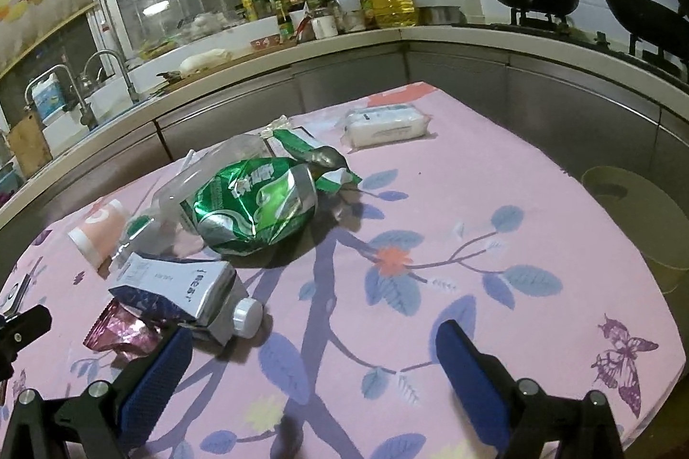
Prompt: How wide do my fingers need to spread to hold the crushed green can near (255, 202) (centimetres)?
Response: 10.7

